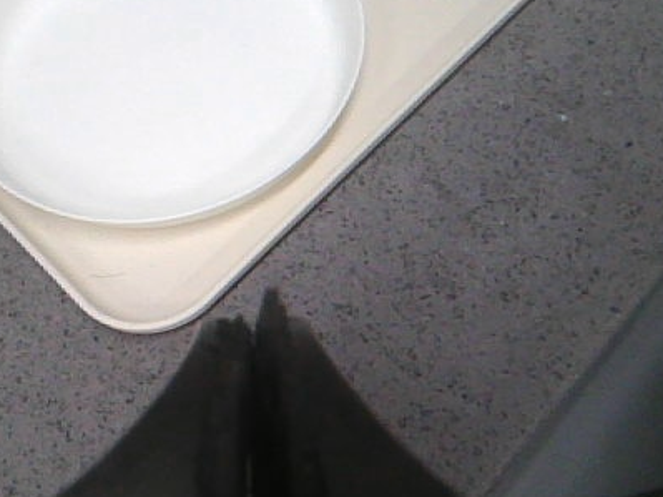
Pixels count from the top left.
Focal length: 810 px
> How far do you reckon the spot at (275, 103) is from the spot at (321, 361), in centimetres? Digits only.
25.7
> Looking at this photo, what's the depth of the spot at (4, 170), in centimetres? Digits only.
33.1
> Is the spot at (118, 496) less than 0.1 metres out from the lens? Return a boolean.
true
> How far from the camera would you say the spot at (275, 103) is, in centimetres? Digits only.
34.9
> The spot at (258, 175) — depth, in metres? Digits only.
0.332
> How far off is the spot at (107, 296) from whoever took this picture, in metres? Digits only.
0.313
